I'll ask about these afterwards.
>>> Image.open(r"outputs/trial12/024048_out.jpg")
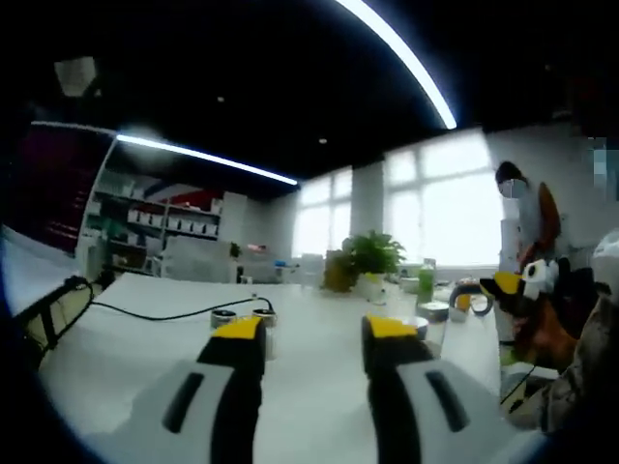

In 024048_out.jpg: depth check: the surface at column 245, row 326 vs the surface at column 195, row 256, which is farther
surface at column 195, row 256

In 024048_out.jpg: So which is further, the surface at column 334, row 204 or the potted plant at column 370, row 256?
surface at column 334, row 204

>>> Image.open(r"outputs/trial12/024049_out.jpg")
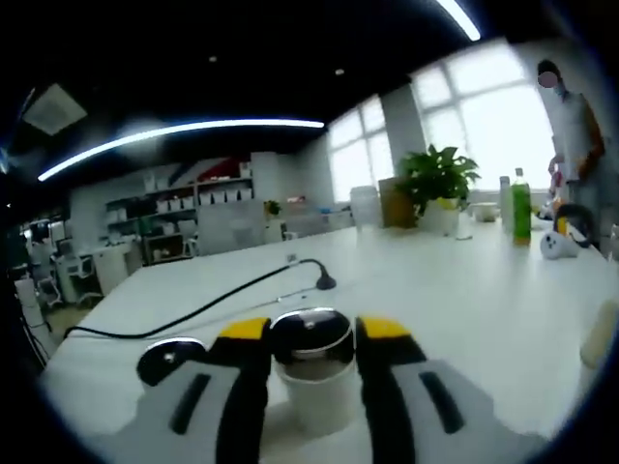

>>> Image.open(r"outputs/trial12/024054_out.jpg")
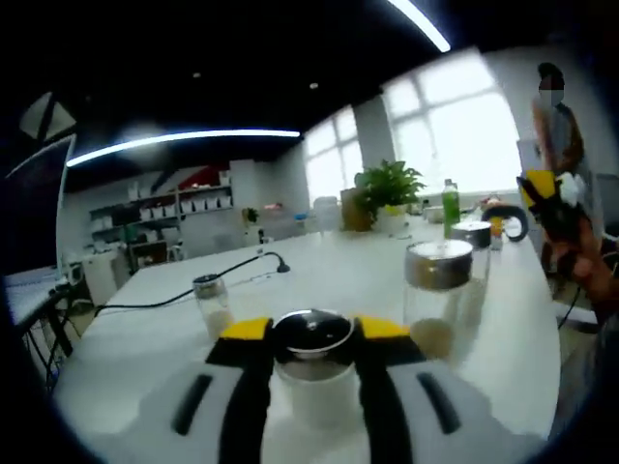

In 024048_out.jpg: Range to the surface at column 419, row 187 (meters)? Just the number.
2.49

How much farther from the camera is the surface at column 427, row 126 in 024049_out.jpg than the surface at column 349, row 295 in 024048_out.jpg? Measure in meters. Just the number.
1.08

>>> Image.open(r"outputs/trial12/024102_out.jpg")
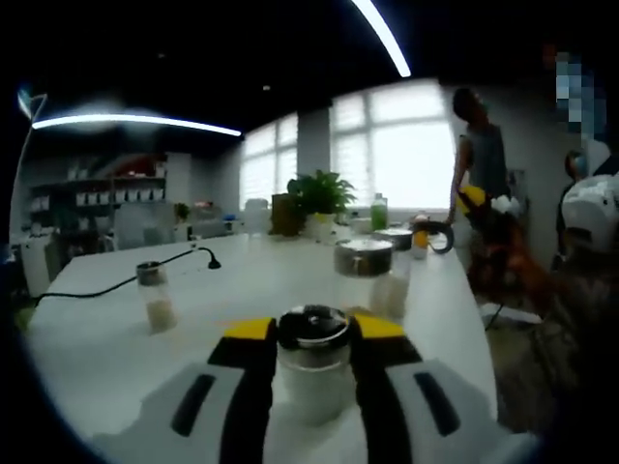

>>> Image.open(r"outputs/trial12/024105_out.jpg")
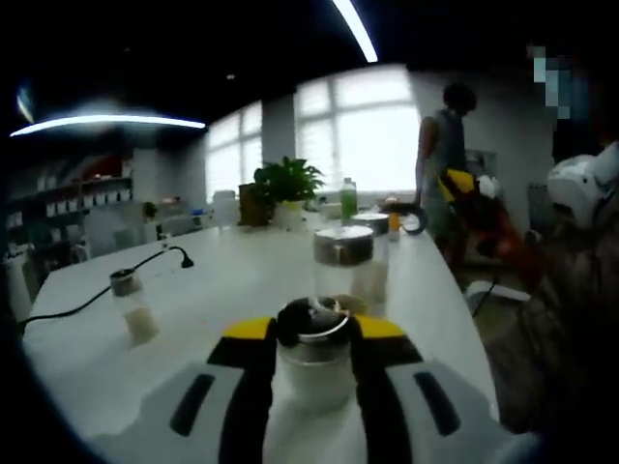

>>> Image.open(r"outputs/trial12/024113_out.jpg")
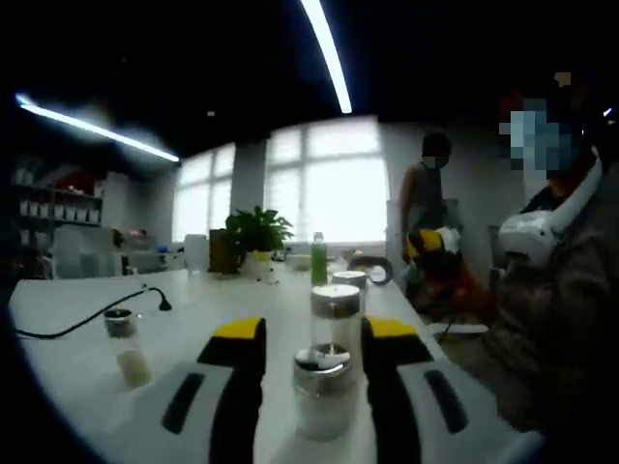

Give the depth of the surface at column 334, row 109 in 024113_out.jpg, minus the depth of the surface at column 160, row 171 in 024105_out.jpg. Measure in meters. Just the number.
-1.23

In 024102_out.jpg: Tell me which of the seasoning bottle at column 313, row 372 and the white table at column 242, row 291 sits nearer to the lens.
seasoning bottle

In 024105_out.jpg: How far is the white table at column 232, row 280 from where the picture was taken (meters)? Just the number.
0.37

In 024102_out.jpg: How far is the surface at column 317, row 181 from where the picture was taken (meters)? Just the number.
1.06

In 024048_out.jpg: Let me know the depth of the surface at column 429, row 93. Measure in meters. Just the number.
1.42

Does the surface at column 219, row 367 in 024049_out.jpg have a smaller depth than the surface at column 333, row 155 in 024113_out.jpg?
Yes.

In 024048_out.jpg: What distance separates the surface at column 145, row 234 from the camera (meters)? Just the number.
3.55

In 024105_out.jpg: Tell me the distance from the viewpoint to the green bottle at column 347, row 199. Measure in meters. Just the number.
0.72

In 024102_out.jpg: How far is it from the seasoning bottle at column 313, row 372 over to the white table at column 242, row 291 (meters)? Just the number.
0.30

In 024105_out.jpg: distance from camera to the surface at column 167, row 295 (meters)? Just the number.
0.29

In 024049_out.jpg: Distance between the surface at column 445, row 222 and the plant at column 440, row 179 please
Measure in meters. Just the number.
0.18

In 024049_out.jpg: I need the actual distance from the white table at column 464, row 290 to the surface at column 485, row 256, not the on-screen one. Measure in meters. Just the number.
0.20

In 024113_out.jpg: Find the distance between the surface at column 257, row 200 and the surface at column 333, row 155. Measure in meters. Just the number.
1.31

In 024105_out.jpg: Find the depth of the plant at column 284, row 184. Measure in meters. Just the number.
0.98

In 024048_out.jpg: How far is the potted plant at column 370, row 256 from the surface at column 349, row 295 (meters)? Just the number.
0.24

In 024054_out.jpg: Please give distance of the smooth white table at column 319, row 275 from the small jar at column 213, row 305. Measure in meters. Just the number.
0.29

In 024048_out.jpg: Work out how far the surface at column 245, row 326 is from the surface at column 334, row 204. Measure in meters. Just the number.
3.78

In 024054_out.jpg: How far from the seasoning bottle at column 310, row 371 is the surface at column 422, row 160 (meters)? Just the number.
2.77

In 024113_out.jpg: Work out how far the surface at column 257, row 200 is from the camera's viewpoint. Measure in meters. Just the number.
2.97

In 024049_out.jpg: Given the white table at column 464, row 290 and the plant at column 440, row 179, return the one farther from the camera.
plant

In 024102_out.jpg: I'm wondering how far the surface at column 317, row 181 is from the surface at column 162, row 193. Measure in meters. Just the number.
4.64

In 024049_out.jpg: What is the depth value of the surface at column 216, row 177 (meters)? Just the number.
4.52

